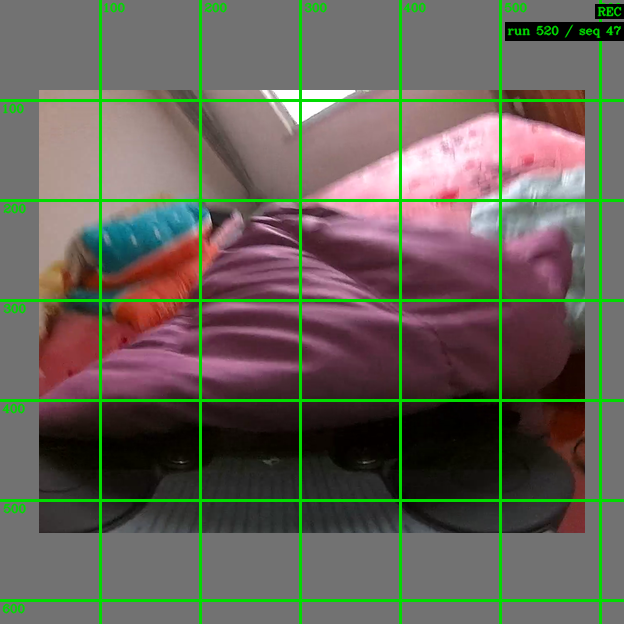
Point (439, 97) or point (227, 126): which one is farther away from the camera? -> point (227, 126)
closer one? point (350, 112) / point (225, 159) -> point (350, 112)
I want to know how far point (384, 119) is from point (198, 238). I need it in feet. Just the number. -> 5.3
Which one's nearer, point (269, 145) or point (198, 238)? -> point (198, 238)
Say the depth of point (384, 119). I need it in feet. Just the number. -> 5.9
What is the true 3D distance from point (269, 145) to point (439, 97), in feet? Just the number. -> 4.3
